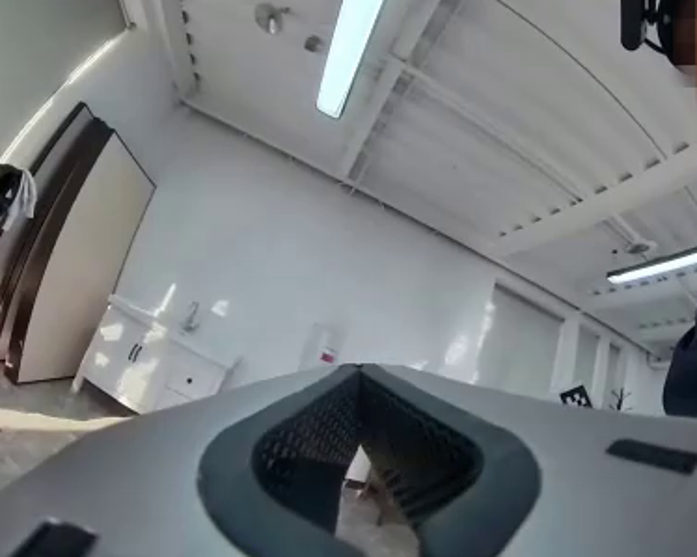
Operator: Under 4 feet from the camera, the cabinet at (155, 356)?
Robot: no
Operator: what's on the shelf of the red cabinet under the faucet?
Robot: the cabinet by the faucet is white, not red, and its front is closed.
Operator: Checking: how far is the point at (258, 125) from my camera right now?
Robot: 8.6 feet.
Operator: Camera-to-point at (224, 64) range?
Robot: It's 6.8 feet away.
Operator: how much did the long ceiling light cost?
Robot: there's no way to tell the light's price from this photo.
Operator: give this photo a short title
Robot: tilted view of a bright white room
